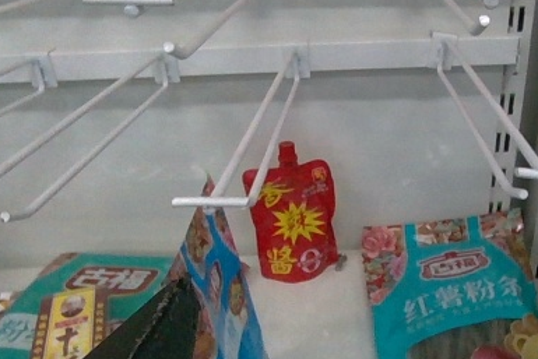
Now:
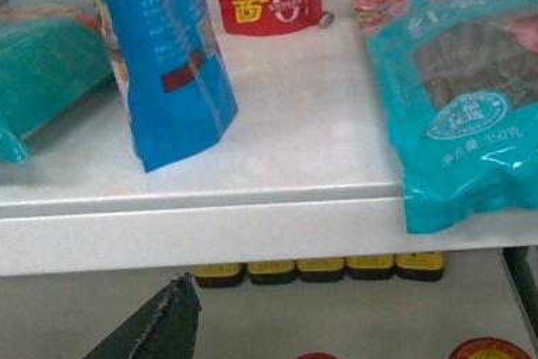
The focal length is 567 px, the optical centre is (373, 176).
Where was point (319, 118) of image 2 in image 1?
out of view
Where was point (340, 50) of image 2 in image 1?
[352, 309]
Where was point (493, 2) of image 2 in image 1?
[466, 304]
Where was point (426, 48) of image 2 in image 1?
[417, 351]
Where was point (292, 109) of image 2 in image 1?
out of view
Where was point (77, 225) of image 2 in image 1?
out of view
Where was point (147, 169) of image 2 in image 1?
out of view
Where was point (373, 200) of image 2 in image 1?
out of view
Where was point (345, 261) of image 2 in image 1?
out of view
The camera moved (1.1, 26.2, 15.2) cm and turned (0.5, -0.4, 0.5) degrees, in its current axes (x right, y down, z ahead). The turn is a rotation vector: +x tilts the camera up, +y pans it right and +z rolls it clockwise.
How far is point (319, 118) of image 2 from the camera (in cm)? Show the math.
Match in image 1: out of view, so can't triangulate
Depth by eye ≈ 35.3 cm
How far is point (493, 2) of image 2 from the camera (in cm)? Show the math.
Match in image 1: (466, 304)
Lens distortion: small
With the camera's turn undone = (466, 304) rotated by (-0.5, 0.4, -0.5) degrees = (471, 309)
Parallax in y = 309 - 2 = 307 px
Pixels from centre = 309 - 176 = 133 px
Depth = (focal length × move down - pixels from centre × move ahead) / parallax = (567 × 26.2 - 133 × 15.2) / 307 = (14855.4 - 2021.6) / 307 = 12833.8 / 307 = 41.8 cm
